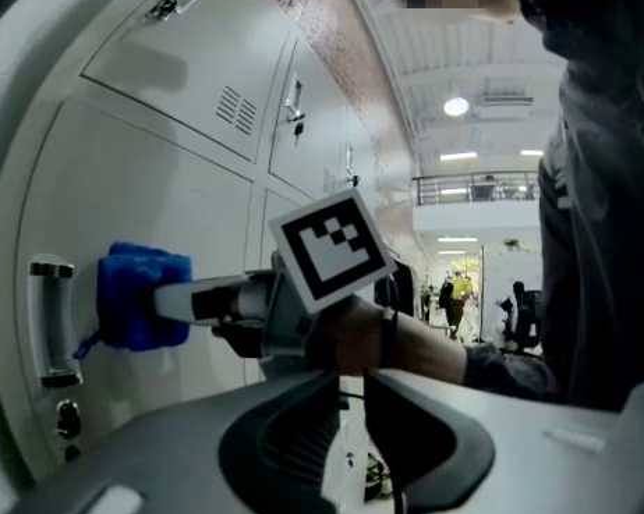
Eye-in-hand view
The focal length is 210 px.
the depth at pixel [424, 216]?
Its depth is about 397.2 centimetres.
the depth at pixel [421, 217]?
Its depth is about 399.2 centimetres.
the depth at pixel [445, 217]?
Its depth is about 376.5 centimetres.
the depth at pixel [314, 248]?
Its depth is about 13.0 centimetres.
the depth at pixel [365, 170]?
Its depth is about 79.1 centimetres.
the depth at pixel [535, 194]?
Its depth is about 311.9 centimetres.
